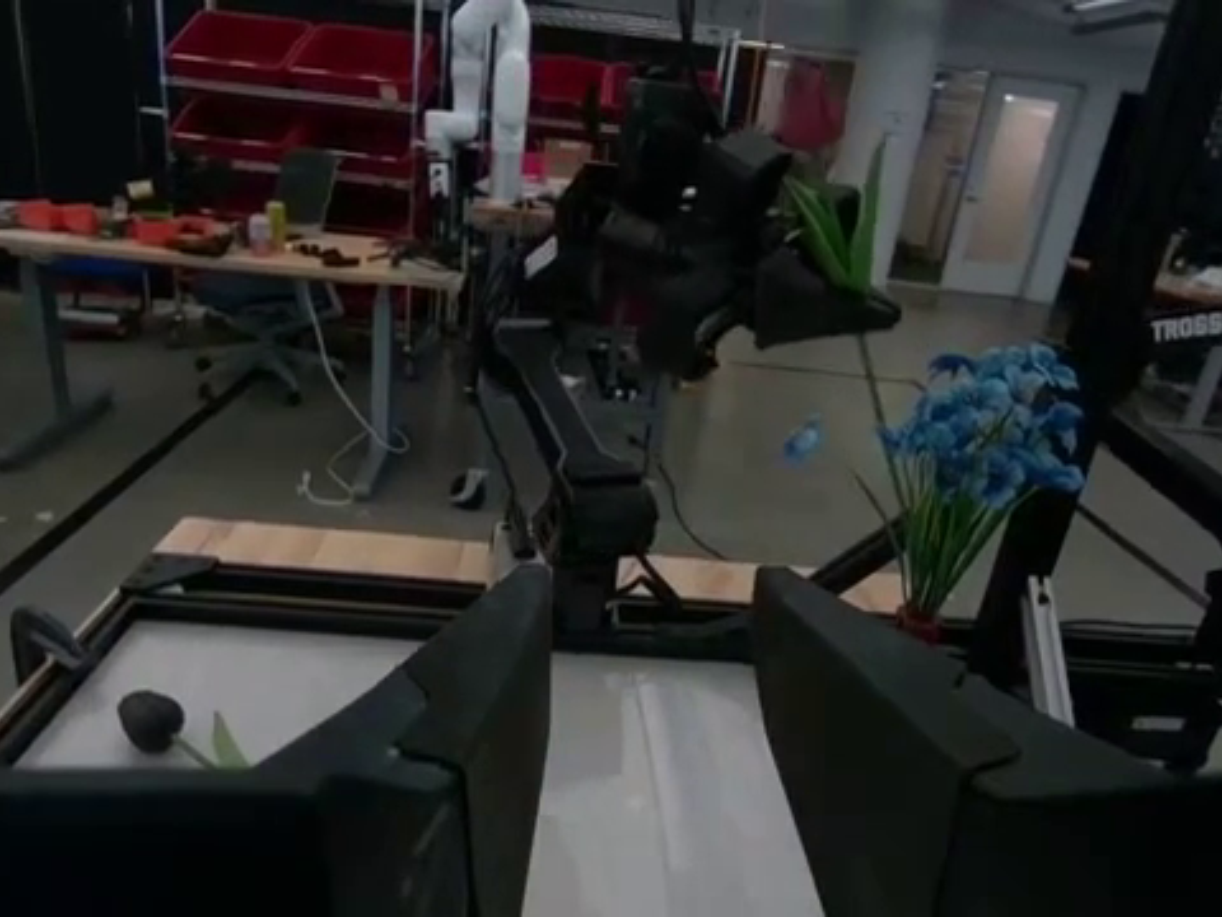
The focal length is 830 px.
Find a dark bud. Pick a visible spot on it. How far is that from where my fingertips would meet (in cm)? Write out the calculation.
Where the fingertips would meet: at (662, 610), depth ≈ 11.0 cm
Dark bud: at (148, 711), depth ≈ 53.7 cm
Forward = object depth − fingertip depth = 53.7 − 11.0 = 42.7 cm
Right of the fingertips ≈ -29.7 cm
Down from the fingertips ≈ 14.2 cm
Straight-line distance = √(forward² + right² + down²) = √(42.7² + (-29.7)² + 14.2²) = 53.9 cm
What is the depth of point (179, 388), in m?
3.720
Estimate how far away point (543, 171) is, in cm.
292.9
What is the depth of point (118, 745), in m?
0.547
